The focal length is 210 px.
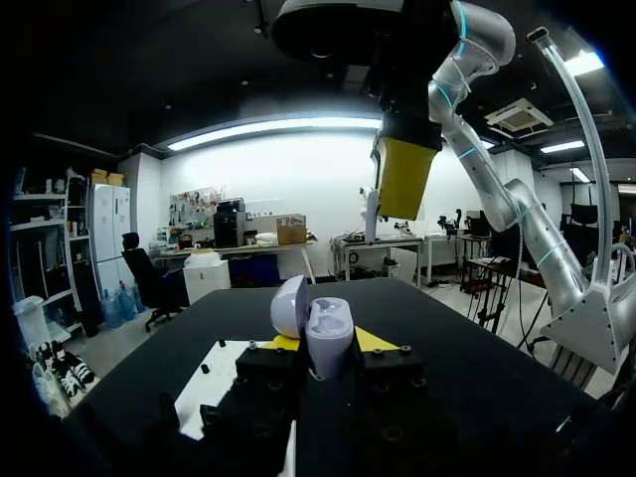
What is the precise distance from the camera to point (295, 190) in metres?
3.022

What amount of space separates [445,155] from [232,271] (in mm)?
4008

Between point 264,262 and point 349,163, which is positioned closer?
point 264,262

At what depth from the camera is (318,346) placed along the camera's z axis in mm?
94

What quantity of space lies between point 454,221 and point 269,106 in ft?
10.746

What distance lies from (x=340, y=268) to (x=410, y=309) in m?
2.271

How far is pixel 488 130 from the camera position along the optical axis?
262.9cm

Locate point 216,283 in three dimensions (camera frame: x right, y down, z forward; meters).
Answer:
(-1.230, 0.352, 1.956)

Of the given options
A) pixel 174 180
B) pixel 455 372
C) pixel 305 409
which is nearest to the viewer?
pixel 305 409

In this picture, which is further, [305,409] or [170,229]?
[170,229]

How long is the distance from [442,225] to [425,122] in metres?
3.178

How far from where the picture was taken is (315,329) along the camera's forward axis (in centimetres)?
9.8

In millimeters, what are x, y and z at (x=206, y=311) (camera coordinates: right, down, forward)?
(-343, 166, 478)

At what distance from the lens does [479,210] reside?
3261mm

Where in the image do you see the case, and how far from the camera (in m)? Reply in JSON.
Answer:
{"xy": [330, 329], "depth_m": 0.098}

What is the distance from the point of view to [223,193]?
9.510ft

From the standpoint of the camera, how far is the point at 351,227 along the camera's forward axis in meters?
3.125

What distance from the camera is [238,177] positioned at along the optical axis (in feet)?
9.623
